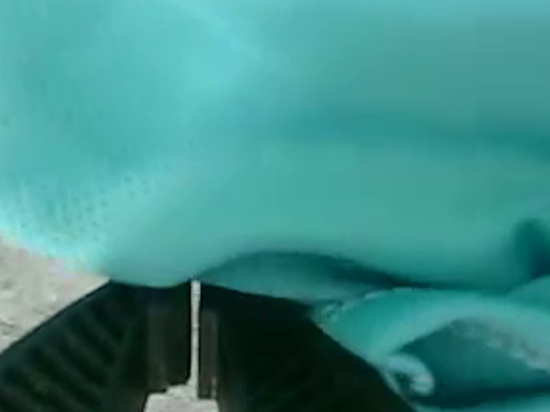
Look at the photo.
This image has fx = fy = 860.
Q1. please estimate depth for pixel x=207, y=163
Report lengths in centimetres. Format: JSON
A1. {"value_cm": 10.5}

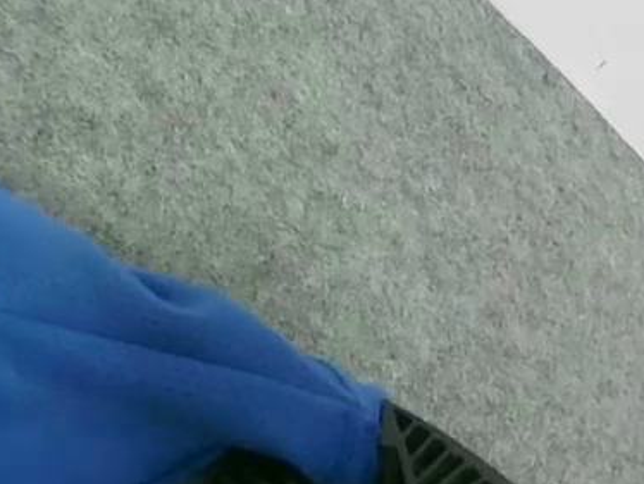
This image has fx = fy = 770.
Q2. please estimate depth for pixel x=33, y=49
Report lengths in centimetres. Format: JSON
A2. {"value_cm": 24.6}

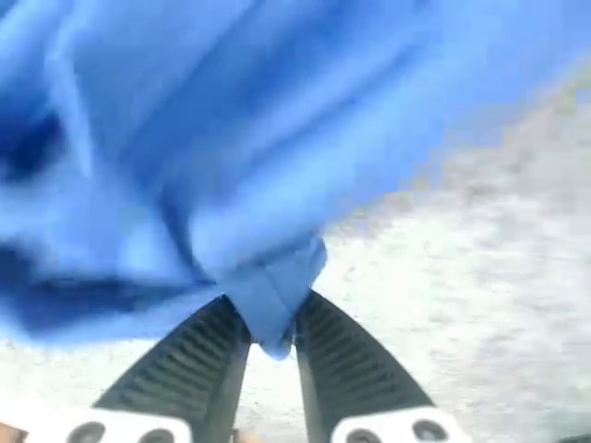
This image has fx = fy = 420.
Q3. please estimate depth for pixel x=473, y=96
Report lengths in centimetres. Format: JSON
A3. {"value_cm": 11.7}

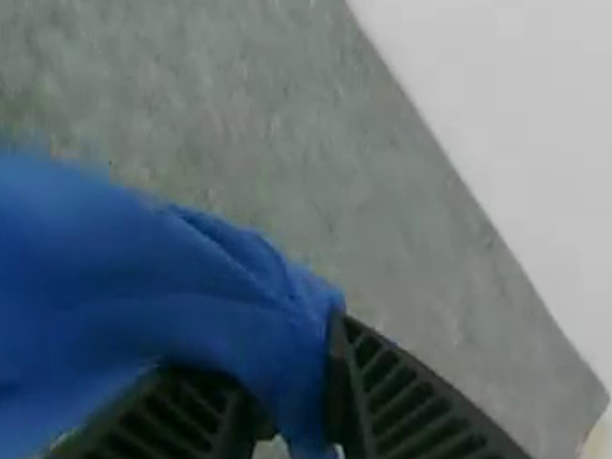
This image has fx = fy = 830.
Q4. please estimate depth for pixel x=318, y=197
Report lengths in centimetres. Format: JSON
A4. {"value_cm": 46.5}

